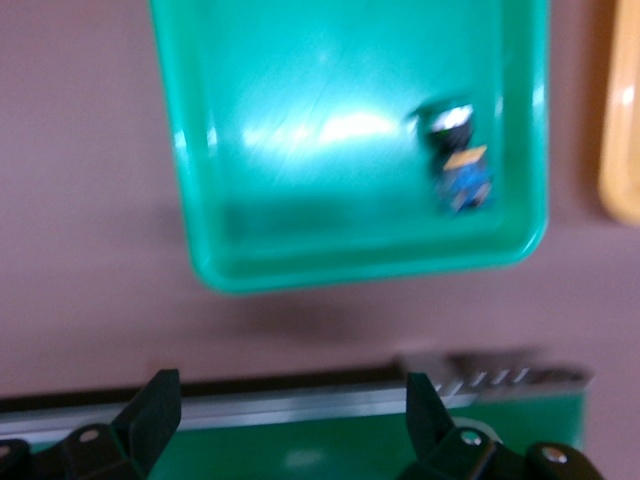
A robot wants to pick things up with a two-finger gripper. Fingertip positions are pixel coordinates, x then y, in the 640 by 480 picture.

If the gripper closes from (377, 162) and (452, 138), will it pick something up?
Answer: No

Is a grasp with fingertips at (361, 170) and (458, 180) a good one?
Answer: No

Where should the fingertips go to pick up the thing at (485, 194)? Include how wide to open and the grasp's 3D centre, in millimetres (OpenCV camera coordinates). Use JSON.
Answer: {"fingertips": [[404, 155], [500, 168]], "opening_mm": 71, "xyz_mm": [94, -57, 278]}

